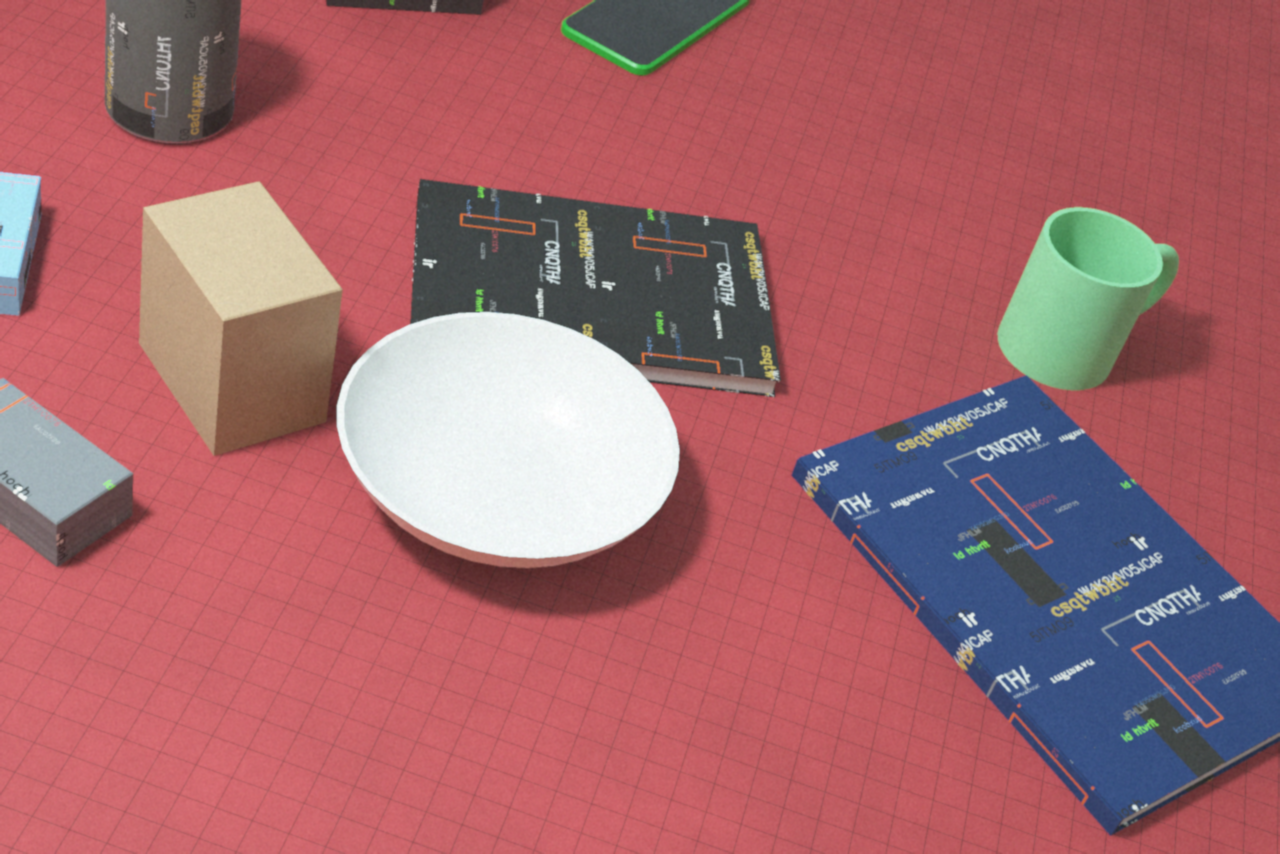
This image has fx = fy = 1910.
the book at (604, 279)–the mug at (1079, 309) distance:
27 cm
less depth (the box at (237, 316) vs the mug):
the box
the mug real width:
7 cm
